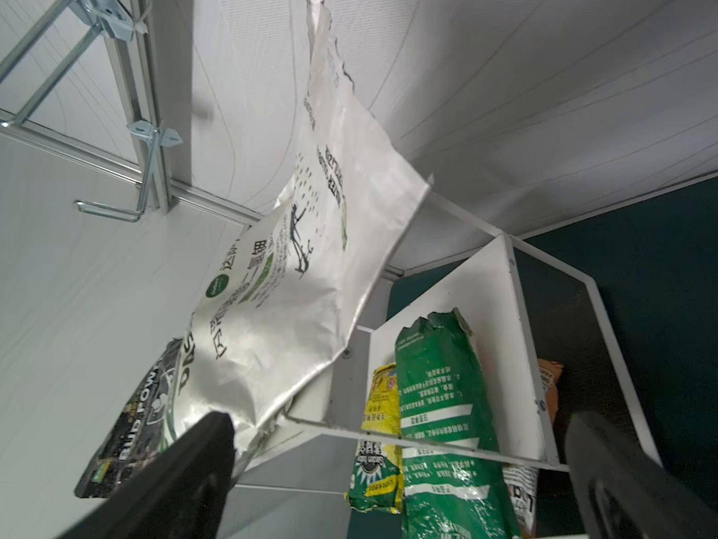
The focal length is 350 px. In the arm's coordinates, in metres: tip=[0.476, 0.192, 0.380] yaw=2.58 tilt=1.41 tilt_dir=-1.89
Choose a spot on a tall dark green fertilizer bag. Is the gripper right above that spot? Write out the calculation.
Tall dark green fertilizer bag: at (457, 505)
Going straight down, the gripper lands: right of the picture
Offset right in the picture: about -0.161 m
Offset up in the picture: about 0.031 m
Picture right, in the arm's axes = (cos(yaw), sin(yaw)) = (cos(2.58), sin(2.58)) = (-0.846, 0.533)
Picture up, in the arm's axes = (-sin(yaw), cos(yaw)) = (-0.533, -0.846)
Move = offset right * picture right + offset up * picture up = -0.161 * (-0.846, 0.533) + 0.031 * (-0.533, -0.846) = (0.120, -0.112) m
New position = tip + move = (0.476, 0.192) + (0.120, -0.112) = (0.596, 0.080) m
Length of the move = sqrt(0.120^2 + (-0.112)^2) = 0.164 m
Lined up (within 0.02 m)? 0.164 >= 0.02, so no
